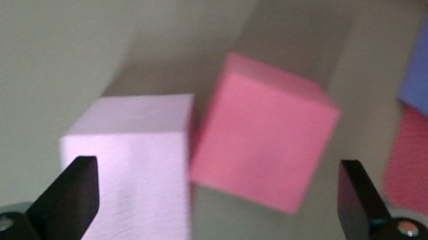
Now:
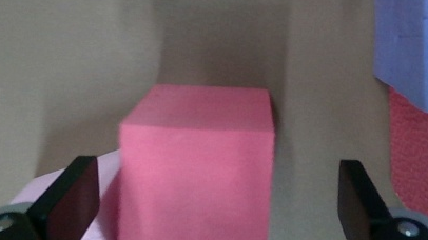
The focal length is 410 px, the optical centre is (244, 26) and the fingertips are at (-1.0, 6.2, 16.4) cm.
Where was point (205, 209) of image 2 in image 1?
[269, 154]
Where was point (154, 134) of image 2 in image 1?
[254, 86]
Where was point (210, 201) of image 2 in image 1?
[274, 149]
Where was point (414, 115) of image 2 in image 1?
[425, 133]
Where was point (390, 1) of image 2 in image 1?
out of view
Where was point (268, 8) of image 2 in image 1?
[334, 21]
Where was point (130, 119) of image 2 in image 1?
[233, 70]
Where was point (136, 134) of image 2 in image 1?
[239, 82]
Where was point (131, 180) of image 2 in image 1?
[222, 116]
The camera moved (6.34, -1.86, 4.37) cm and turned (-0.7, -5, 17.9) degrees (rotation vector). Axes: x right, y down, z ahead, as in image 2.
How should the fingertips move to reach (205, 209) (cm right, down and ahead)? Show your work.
In image 1: (269, 154)
Lens distortion: small
Without the rotation = (269, 154) rotated by (0.7, 5, -17.9) degrees = (342, 131)
Shift in x = 342 − 205 = 137 px
Pixels from centre = 342 − 244 = 98 px
Depth = (focal length × move right − pixels from centre × move ahead) / shift = (410 × 6.34 − 98 × 4.37) / 137 = (2599.4 − 428.26) / 137 = 2171.14 / 137 = 15.8 cm
Right of the camera = (x − centre x) × depth / focal length = (205 − 244) × 15.8 / 410 = -1.5 cm
Down from the camera = (y − centre y) × depth / focal length = (209 − 26) × 15.8 / 410 = 7.1 cm
Offset = (right, down, depth) − fingertips = (-1.5, 7.1, 15.8) − (-1.0, 6.2, 16.4) = (-0.5, 0.9, -0.6) cm
Between the fingers? yes
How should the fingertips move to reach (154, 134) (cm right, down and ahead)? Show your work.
In image 1: (254, 86)
Lens distortion: small
Without the rotation = (254, 86) rotated by (0.7, 5, -17.9) degrees = (307, 70)
Shift in x = 307 − 154 = 153 px
Pixels from centre = 307 − 244 = 63 px
Depth = (focal length × move right − pixels from centre × move ahead) / shift = (410 × 6.34 − 63 × 4.37) / 153 = (2599.4 − 275.31) / 153 = 2324.09 / 153 = 15.2 cm
Right of the camera = (x − centre x) × depth / focal length = (154 − 244) × 15.2 / 410 = -3.3 cm
Down from the camera = (y − centre y) × depth / focal length = (134 − 26) × 15.2 / 410 = 4.0 cm
Offset = (right, down, depth) − fingertips = (-3.3, 4.0, 15.2) − (-1.0, 6.2, 16.4) = (-2.3, -2.2, -1.2) cm
Between the fingers? no
